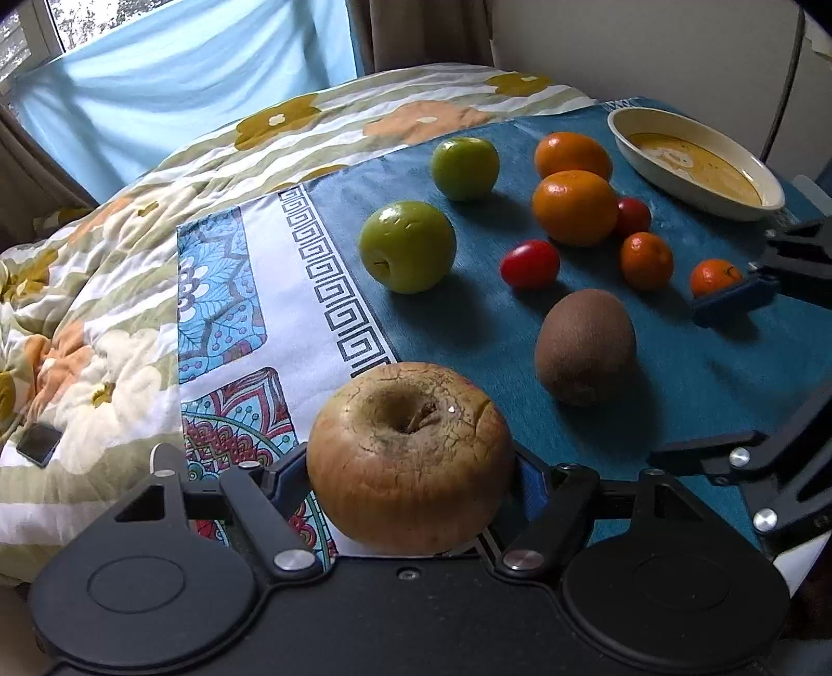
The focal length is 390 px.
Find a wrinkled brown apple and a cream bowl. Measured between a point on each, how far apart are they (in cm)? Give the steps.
Wrinkled brown apple: at (411, 460), depth ≈ 10.6 cm
Cream bowl: at (625, 122), depth ≈ 30.7 cm
Gap across the image ≈ 36.1 cm
Depth gap = 30.7 - 10.6 = 20.1 cm
Straight-line distance = √(gap across the image² + depth gap²) = √(36.1² + 20.1²) = 41.3 cm
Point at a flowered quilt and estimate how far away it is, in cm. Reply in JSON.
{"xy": [91, 313], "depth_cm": 60.5}
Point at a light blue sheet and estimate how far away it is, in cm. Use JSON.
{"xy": [192, 66], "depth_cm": 92.6}
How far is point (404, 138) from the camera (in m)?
0.737
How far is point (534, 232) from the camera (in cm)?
25.0
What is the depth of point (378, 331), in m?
0.217
